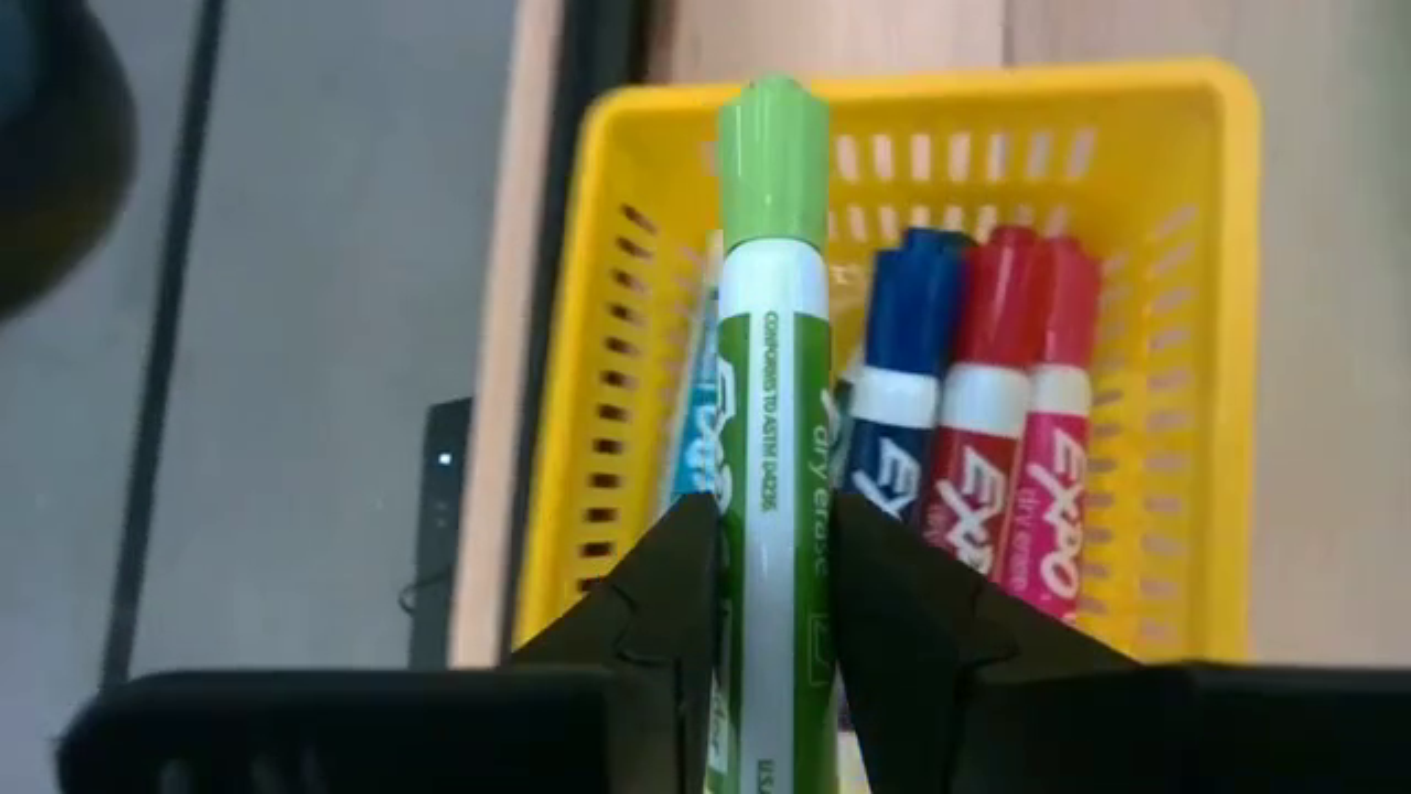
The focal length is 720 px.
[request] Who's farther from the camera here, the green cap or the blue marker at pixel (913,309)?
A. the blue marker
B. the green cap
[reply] A
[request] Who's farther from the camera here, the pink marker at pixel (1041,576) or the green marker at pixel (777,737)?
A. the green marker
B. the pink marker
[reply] B
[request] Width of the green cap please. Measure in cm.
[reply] 1.7 cm
